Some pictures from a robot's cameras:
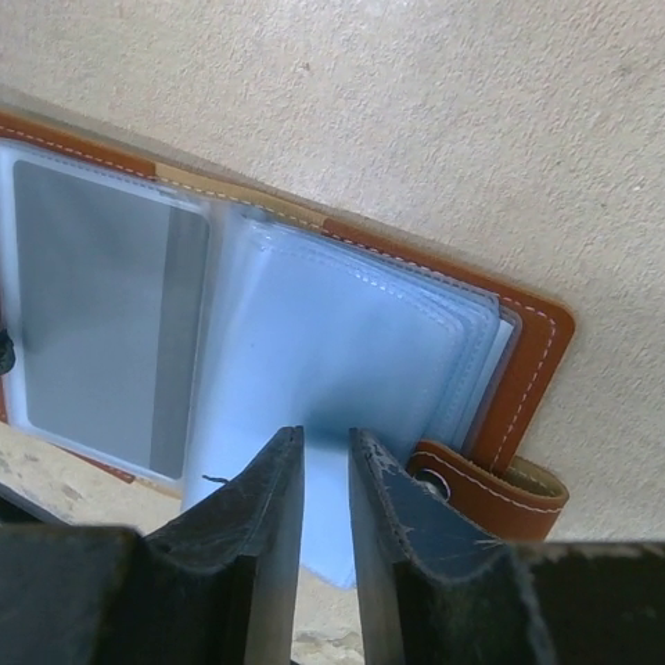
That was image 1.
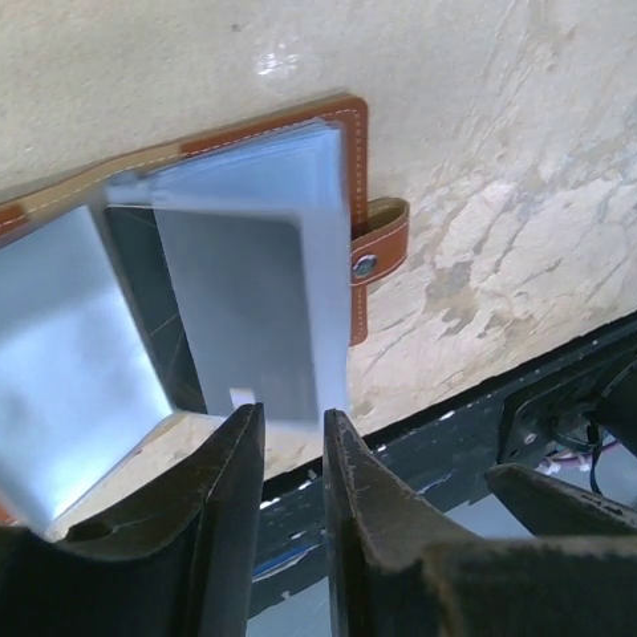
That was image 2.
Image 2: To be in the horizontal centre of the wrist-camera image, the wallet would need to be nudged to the right.
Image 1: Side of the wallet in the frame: left.
